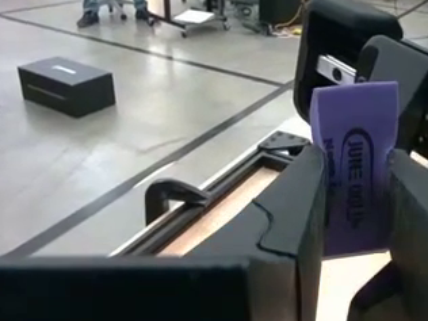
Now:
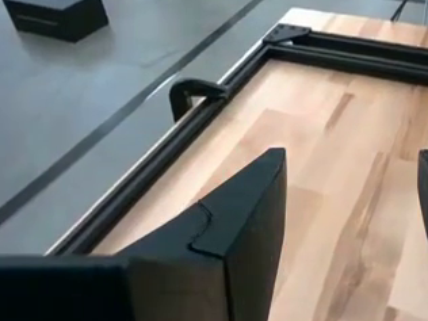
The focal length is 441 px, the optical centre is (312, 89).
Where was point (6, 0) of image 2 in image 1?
[21, 69]
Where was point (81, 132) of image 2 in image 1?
[59, 213]
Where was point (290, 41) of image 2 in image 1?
[286, 150]
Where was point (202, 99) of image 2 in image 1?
[180, 204]
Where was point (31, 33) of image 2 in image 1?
[37, 103]
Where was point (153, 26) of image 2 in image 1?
[158, 112]
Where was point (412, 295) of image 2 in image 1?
out of view
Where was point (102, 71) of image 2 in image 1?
[96, 151]
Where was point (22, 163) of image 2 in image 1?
out of view
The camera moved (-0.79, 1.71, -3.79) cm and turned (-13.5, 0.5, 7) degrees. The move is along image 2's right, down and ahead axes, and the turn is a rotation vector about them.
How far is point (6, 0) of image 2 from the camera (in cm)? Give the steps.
Same point in image 1: (21, 69)
Lens distortion: too large to triangulate
Estimated depth ≈ 265.2 cm
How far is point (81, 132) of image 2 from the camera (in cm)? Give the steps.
Same point in image 1: (59, 213)
Lens distortion: small
Without the rotation = (59, 213) rotated by (13.5, -0.5, -7) degrees = (75, 135)
Shift in x = 75 − 81 = -6 px, too small to triangulate
Estimated depth ≈ 190.2 cm
